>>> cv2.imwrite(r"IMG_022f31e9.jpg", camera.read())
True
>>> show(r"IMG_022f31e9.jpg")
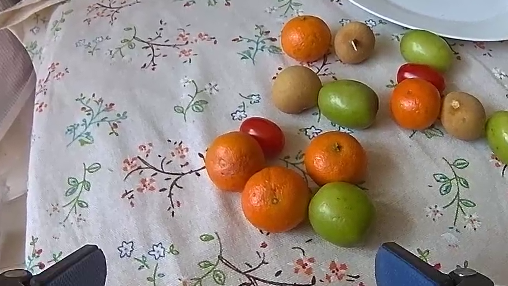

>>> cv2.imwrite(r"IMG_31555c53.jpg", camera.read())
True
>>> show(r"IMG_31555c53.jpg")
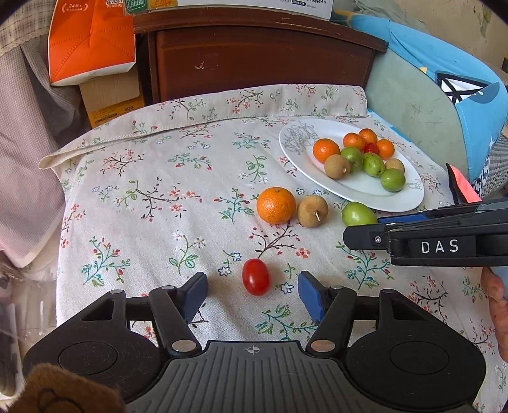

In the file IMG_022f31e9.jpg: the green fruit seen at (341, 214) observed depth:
7 inches
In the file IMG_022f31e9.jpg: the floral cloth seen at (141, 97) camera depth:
11 inches
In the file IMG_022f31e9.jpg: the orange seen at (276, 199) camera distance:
8 inches
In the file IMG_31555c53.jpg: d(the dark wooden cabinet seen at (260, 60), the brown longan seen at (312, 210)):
11 inches
